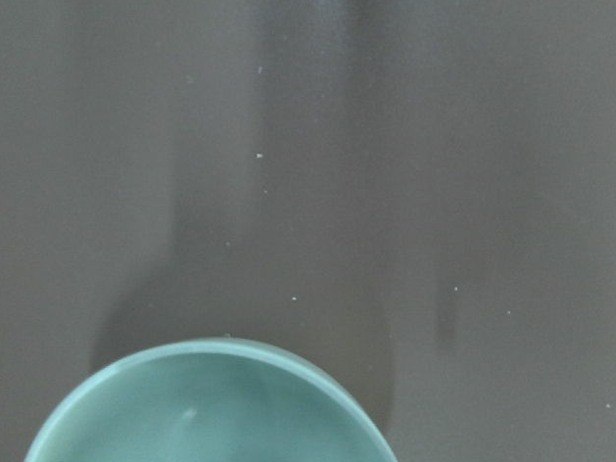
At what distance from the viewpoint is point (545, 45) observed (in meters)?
0.186

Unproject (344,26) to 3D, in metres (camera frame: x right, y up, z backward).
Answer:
(0.015, 0.086, -0.190)

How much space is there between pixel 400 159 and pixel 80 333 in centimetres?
16.1

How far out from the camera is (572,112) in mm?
187

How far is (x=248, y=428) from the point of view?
199 mm

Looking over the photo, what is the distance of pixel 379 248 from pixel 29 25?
0.181 metres

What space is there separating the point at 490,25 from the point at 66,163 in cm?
19.1

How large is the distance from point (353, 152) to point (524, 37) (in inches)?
3.32

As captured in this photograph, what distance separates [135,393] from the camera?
0.170 meters

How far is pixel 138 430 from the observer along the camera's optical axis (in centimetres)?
18.5

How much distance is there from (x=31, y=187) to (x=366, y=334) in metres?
0.162

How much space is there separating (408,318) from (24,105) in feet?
0.633

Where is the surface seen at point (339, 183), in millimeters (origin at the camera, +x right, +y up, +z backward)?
(13, 20, -194)

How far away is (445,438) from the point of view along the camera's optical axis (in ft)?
0.646

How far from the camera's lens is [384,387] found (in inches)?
7.77

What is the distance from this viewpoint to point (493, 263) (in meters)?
0.192

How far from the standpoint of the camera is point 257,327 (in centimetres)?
19.9

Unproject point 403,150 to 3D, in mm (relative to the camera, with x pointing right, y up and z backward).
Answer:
(41, 34, -191)
